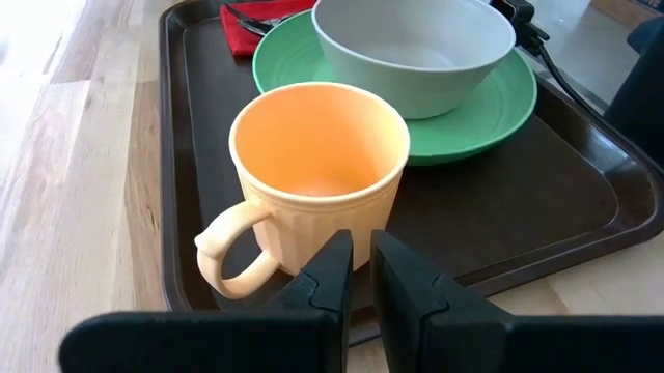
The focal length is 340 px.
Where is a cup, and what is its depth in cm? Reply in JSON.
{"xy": [319, 141], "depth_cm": 21.1}
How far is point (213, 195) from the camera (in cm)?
25.4
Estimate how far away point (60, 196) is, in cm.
25.0
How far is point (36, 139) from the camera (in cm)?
28.9
